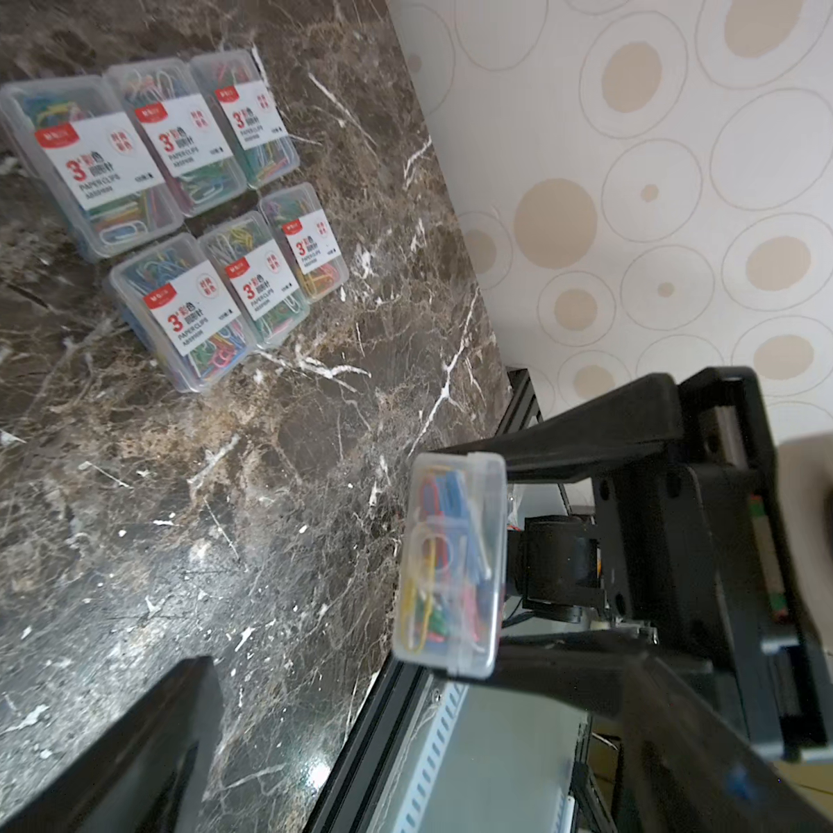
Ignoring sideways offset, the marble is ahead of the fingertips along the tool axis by one hundred two millimetres.
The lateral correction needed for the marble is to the left.
